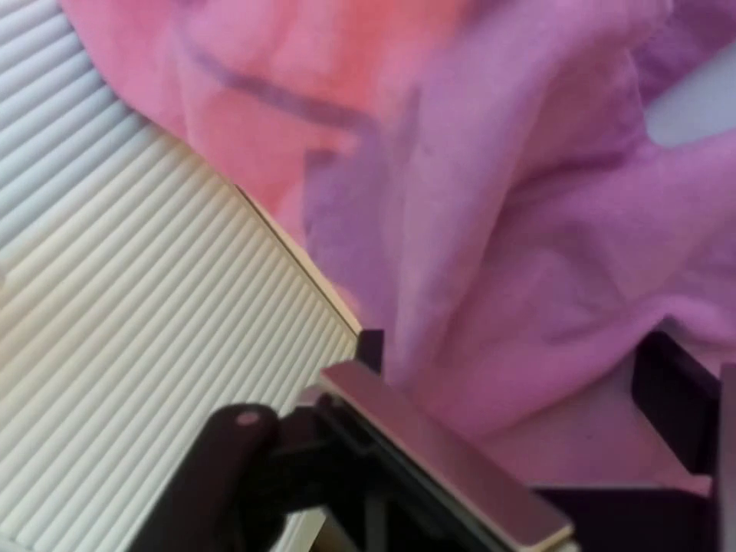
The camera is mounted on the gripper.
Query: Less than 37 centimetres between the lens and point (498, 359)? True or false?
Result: True
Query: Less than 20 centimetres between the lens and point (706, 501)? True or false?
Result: True
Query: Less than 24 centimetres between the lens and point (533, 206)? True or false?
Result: True
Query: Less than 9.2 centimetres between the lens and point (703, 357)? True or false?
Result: False
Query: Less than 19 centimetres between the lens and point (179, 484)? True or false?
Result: True
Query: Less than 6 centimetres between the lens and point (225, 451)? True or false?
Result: False
